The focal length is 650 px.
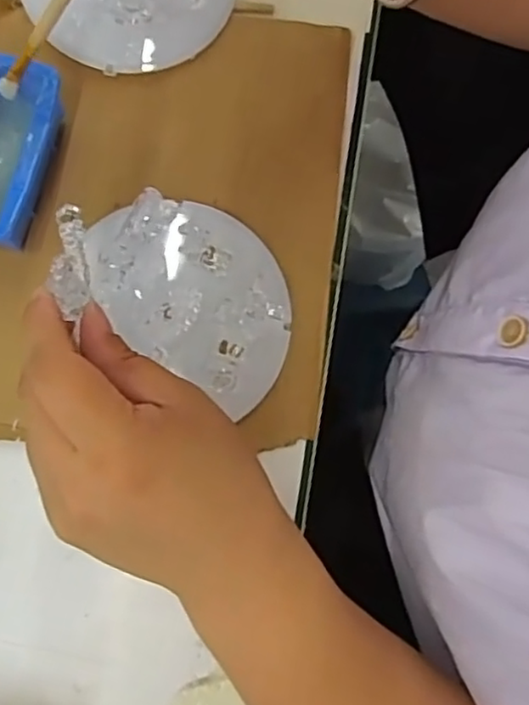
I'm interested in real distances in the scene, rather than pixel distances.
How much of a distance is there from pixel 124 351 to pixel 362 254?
2.546ft

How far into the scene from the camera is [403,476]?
0.317 m

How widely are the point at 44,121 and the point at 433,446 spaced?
239 millimetres

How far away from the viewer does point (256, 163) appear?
0.380 metres

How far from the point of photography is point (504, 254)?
29.7cm

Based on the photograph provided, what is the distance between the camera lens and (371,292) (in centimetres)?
110.4

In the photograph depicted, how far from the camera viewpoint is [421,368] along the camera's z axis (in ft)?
1.121

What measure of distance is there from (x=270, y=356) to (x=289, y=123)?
0.142m

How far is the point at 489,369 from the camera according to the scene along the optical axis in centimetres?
28.2

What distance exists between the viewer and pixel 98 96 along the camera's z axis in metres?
0.357

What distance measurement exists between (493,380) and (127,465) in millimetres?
154

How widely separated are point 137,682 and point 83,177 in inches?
10.71

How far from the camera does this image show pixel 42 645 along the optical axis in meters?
0.330

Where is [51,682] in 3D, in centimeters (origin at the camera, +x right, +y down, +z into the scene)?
(-11.1, 16.6, 33.1)

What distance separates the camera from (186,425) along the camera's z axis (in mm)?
226

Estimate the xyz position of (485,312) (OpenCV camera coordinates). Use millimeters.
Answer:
(93, -20, 299)

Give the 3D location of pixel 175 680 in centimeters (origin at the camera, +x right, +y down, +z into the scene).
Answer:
(-4.9, 16.6, 34.2)
